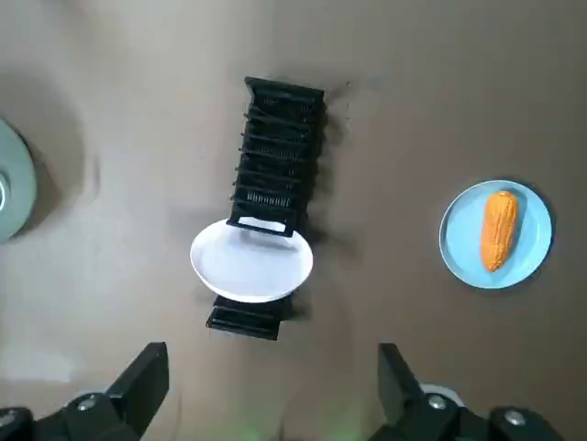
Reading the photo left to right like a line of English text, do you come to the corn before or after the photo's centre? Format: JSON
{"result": "after"}
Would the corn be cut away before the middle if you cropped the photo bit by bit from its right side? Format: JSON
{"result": "yes"}
